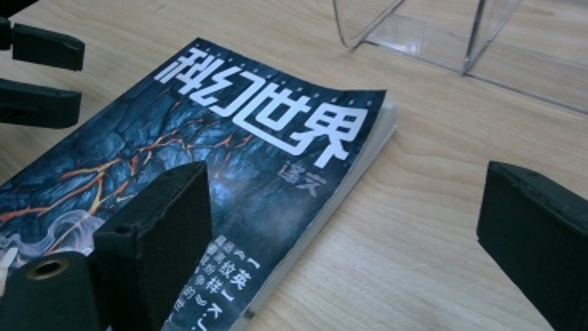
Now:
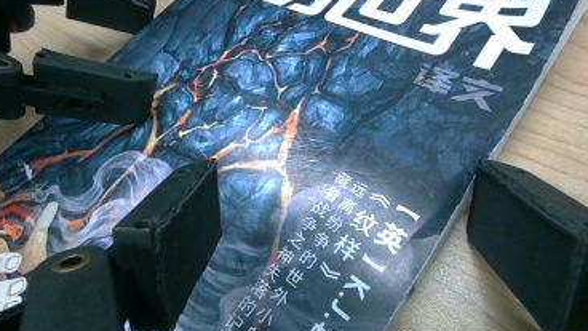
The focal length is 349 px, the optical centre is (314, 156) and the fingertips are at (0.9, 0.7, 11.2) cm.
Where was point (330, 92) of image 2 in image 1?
[225, 177]
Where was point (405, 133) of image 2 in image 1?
[264, 210]
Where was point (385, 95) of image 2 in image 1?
[259, 182]
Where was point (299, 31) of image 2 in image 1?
[213, 128]
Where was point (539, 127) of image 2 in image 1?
[351, 210]
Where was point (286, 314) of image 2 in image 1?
[170, 328]
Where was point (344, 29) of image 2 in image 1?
[243, 131]
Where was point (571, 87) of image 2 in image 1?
[375, 184]
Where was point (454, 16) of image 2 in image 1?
[312, 128]
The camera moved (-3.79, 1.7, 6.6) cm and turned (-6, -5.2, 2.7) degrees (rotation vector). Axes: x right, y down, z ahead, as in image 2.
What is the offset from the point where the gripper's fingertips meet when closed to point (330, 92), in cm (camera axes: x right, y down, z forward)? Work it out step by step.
Match in image 1: (225, 177)
Lens distortion: small
Corrected for the turn = (225, 177) rotated by (6, 5.2, -2.7) degrees = (258, 144)
Disparity in x = 258 - 330 = -72 px
Pixels from centre = 258 - 314 = -56 px
Depth = (focal length × move right - pixels from centre × move ahead) / disparity = (349 × (-3.79) - (-56) × 6.6) / (-72) = (-1322.71 - (-369.6)) / (-72) = -953.11 / (-72) = 13.2 cm
Right of the camera = (x - centre x) × depth / focal length = (330 - 314) × 13.2 / 349 = 0.6 cm
Down from the camera = (y - centre y) × depth / focal length = (92 - 156) × 13.2 / 349 = -2.4 cm
Offset = (right, down, depth) - fingertips = (0.6, -2.4, 13.2) - (0.9, 0.7, 11.2) = (-0.3, -3.1, 2.0) cm
Is that point where the fingertips would close? no
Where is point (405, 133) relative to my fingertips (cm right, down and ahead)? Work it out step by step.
Match in image 1: (264, 210)
Lens distortion: small
Corrected for the turn = (264, 210) rotated by (6, 5.2, -2.7) degrees = (298, 174)
Disparity in x = 298 - 405 = -107 px
Pixels from centre = 298 - 314 = -16 px
Depth = (focal length × move right - pixels from centre × move ahead) / disparity = (349 × (-3.79) - (-16) × 6.6) / (-107) = (-1322.71 - (-105.6)) / (-107) = -1217.11 / (-107) = 11.4 cm
Right of the camera = (x - centre x) × depth / focal length = (405 - 314) × 11.4 / 349 = 3.0 cm
Down from the camera = (y - centre y) × depth / focal length = (133 - 156) × 11.4 / 349 = -0.8 cm
Offset = (right, down, depth) - fingertips = (3.0, -0.8, 11.4) - (0.9, 0.7, 11.2) = (2.1, -1.5, 0.2) cm
Is that point where the fingertips would close? maybe
